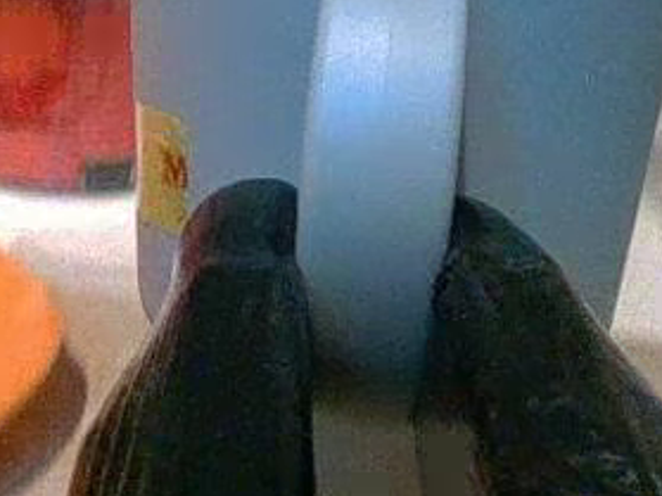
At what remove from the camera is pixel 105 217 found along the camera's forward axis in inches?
13.15

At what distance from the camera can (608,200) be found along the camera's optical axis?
131 mm

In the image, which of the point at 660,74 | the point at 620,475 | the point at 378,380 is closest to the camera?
the point at 620,475

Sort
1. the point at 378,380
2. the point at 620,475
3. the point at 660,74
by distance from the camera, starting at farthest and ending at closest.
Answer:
1. the point at 660,74
2. the point at 378,380
3. the point at 620,475

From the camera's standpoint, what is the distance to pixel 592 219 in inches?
5.11

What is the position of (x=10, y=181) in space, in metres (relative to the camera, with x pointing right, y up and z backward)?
(-0.116, 0.024, -0.346)

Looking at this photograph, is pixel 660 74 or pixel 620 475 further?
pixel 660 74

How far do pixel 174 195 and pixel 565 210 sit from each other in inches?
2.10

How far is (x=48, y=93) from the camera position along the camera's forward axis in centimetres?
33.0

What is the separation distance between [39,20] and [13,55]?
0.017m

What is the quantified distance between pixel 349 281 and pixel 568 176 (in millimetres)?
50

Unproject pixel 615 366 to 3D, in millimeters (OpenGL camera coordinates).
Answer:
(20, -8, -71)

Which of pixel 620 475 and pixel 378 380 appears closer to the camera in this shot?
pixel 620 475

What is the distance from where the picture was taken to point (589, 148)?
12.2 centimetres

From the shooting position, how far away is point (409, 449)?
93 millimetres

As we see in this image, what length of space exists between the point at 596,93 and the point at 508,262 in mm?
46

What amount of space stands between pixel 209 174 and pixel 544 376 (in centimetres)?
6.8

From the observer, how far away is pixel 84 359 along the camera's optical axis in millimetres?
228

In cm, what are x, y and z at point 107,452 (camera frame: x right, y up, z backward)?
(-1.5, -1.4, -6.7)

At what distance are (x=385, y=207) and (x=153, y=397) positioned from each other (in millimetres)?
26

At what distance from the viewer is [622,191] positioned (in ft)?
0.436

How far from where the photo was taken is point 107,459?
0.066 metres
